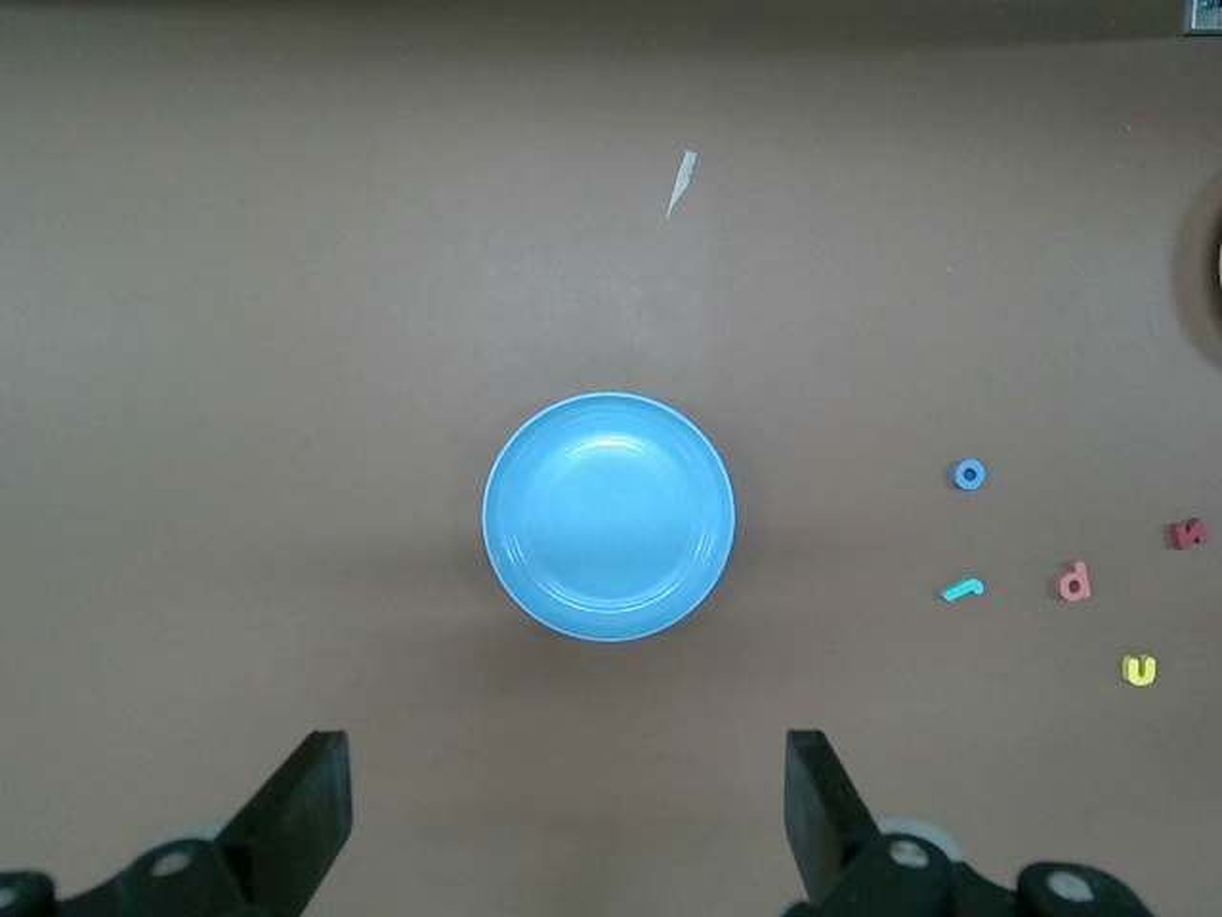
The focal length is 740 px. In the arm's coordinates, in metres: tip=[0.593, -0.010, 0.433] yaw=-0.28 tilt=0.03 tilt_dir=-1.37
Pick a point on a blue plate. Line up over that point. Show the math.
Blue plate: at (608, 497)
Spot straight below the gripper: (595, 480)
Gap right in the image ≈ 0.009 m
Gap up in the image ≈ -0.014 m
Image right, in the arm's axes = (cos(yaw), sin(yaw)) = (cos(-0.28), sin(-0.28)) = (0.961, -0.276)
Image up, in the arm's axes = (-sin(yaw), cos(yaw)) = (0.276, 0.961)
Move = gap right * image right + gap up * image up = 0.009 * (0.961, -0.276) + (-0.014) * (0.276, 0.961) = (0.005, -0.016) m
Target = tip + move = (0.593, -0.010) + (0.005, -0.016) = (0.598, -0.026) m
Distance to move = sqrt(0.005^2 + (-0.016)^2) = 0.017 m
Lined up before moving (within 0.02 m)? 0.017 < 0.02, so yes
